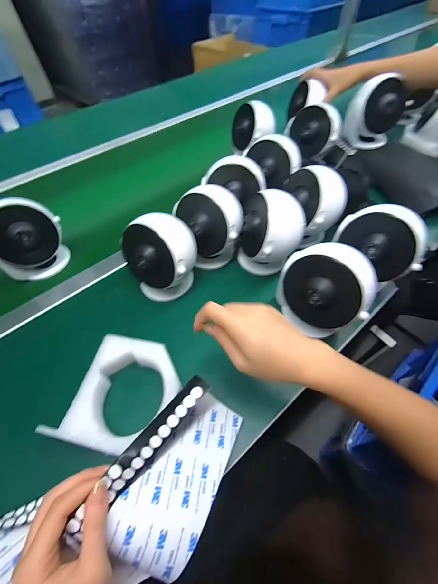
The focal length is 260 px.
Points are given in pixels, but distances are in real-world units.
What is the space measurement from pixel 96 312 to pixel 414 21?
2.553m

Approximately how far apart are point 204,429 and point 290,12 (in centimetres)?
222.2

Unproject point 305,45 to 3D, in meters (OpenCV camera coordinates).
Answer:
(0.440, -1.253, 1.295)

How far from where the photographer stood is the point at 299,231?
0.385m

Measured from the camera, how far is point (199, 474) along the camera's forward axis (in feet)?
0.809

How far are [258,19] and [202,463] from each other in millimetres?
2301

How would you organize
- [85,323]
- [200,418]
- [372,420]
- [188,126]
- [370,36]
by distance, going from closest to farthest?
[372,420] < [200,418] < [85,323] < [188,126] < [370,36]

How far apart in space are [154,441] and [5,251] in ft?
1.247

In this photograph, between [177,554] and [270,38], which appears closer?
[177,554]

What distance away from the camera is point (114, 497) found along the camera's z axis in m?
0.212

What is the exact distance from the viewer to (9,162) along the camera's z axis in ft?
3.668

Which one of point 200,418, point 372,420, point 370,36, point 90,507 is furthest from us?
point 370,36

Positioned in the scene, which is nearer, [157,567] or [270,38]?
[157,567]

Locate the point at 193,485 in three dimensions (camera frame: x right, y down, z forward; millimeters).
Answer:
(-24, 181, 240)

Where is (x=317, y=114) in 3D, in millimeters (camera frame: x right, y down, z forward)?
(205, -369, 532)

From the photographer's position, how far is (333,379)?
221 mm

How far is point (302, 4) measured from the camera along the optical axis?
146.4 cm

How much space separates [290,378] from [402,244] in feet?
0.821

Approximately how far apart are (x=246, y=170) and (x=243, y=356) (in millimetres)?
328

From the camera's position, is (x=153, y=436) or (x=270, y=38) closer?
(x=153, y=436)

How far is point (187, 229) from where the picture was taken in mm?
367

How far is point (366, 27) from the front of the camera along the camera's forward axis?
165.1cm

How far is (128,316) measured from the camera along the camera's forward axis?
0.409m
